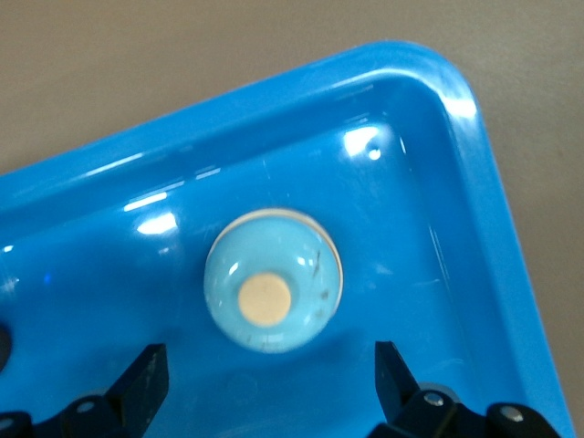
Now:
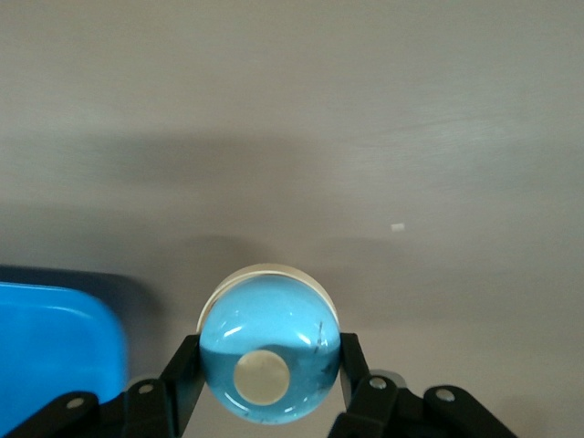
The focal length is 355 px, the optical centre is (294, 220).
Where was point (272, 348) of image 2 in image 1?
moved
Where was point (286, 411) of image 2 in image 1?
moved
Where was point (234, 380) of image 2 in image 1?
moved
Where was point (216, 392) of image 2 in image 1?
moved
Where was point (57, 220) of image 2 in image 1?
[285, 24]
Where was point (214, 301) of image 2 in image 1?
moved
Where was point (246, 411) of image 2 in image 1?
moved
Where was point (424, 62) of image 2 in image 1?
out of view
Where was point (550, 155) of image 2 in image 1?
out of view
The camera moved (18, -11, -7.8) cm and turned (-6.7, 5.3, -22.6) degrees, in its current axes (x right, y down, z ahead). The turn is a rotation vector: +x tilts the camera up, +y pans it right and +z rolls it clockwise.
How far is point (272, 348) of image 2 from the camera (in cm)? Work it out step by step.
Same point in image 1: it moved, so can't triangulate
Depth: about 12.5 cm
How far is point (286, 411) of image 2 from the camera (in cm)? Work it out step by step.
Same point in image 1: it moved, so can't triangulate
Depth: about 13.0 cm
